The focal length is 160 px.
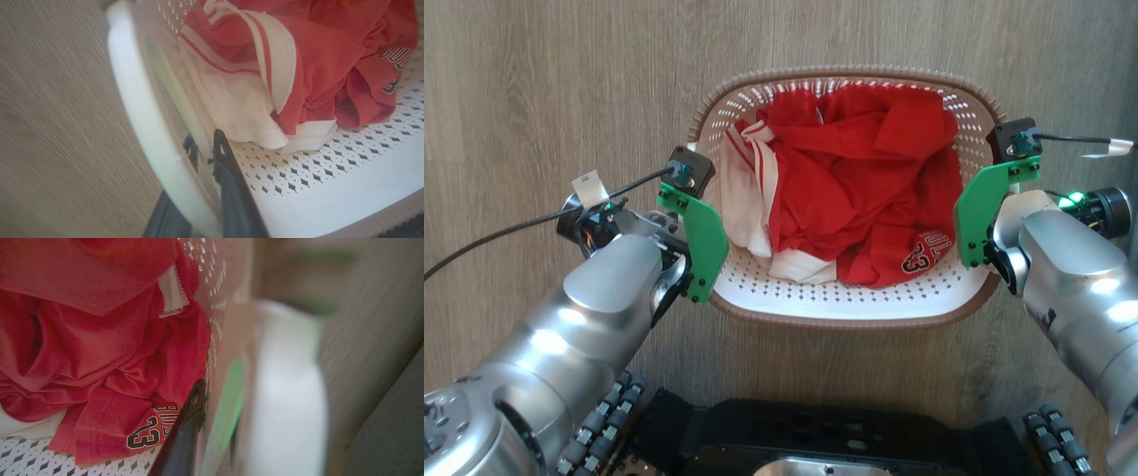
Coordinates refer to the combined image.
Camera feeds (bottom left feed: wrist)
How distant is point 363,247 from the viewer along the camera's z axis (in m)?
0.138

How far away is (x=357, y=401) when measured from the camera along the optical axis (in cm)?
18.5

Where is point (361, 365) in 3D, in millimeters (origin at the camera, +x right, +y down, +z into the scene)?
(162, 10, 172)

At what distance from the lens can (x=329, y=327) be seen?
0.164 metres

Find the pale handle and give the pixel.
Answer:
(285, 386)

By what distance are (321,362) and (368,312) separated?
0.209 feet

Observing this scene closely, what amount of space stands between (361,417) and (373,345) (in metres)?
0.091

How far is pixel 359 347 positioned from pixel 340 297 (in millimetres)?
58

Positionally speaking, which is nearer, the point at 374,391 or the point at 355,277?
the point at 355,277

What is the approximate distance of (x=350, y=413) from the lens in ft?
0.627

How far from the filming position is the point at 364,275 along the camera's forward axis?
14.5cm

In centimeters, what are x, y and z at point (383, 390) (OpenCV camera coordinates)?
(19.5, 3.8, 17.7)

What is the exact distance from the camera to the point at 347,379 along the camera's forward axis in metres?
0.179

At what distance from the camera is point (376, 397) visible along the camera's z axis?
18.1 cm

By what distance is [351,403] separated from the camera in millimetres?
187
